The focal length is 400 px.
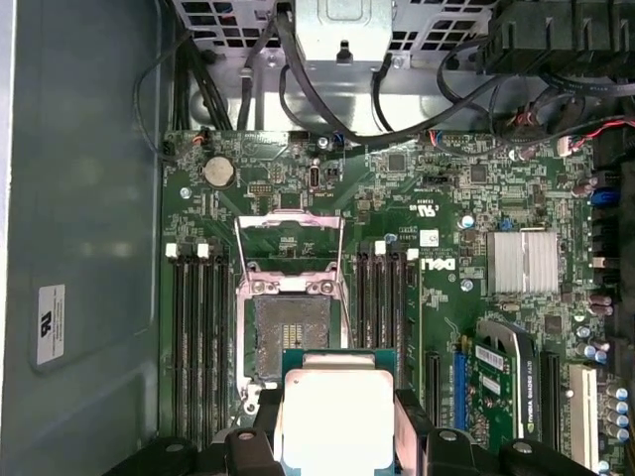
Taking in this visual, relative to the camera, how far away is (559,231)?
10.86 inches

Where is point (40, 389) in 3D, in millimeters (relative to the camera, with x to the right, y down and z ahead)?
(-106, 57, 150)

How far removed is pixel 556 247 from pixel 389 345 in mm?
131

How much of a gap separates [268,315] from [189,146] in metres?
0.123

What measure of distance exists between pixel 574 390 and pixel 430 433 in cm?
21.4

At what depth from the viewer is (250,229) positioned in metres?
0.271

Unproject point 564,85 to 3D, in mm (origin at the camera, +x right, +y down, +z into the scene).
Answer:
(140, -88, 219)

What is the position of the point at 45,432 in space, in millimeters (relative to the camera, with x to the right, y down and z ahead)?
(-106, 75, 153)

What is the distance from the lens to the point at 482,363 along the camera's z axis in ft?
0.768

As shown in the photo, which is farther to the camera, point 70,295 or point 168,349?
point 168,349

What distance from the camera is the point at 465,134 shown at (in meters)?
0.278

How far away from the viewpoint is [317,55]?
19.4 cm

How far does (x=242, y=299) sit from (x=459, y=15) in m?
0.229

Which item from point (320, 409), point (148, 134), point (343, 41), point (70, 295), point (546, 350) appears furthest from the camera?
point (546, 350)

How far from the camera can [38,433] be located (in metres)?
0.149

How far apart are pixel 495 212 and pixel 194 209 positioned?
209mm

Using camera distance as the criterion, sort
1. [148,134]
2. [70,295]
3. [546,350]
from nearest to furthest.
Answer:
1. [70,295]
2. [148,134]
3. [546,350]

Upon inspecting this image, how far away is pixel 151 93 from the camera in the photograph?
25.5cm

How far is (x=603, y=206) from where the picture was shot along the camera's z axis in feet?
0.886

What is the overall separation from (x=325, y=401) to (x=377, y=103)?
8.36 inches

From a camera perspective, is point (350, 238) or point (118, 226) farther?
point (350, 238)

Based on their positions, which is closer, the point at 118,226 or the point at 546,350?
the point at 118,226

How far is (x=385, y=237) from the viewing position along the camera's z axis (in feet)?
0.893
